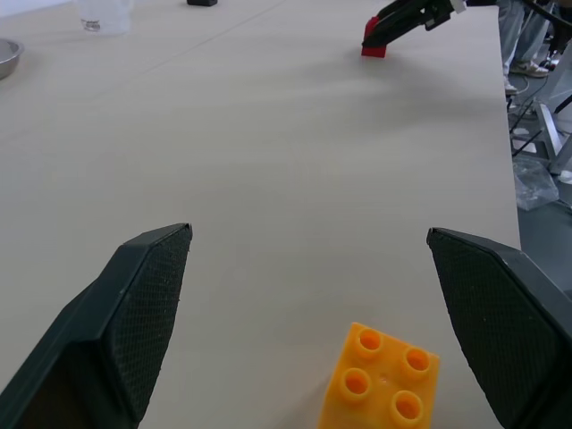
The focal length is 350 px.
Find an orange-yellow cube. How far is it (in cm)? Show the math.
Pixel: (384, 389)
Edges: (332, 375), (435, 391)
Span in pixels = √((435 − 332)² + (391 − 375)²) = 104 px
Real span ≈ 3.7 cm
Depth = focal length × real span ÷ span in pixels = 350 × 3.7 ÷ 104 = 12.5 cm
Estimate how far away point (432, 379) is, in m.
0.126
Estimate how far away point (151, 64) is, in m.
0.452
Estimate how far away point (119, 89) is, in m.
0.392
